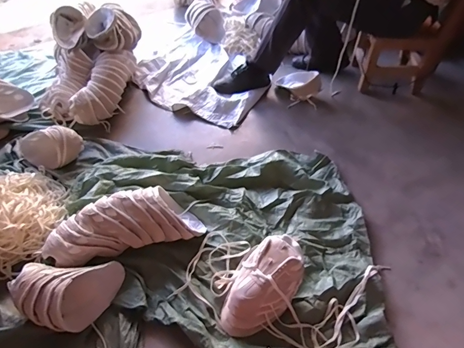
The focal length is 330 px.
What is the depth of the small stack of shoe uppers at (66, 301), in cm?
89.7
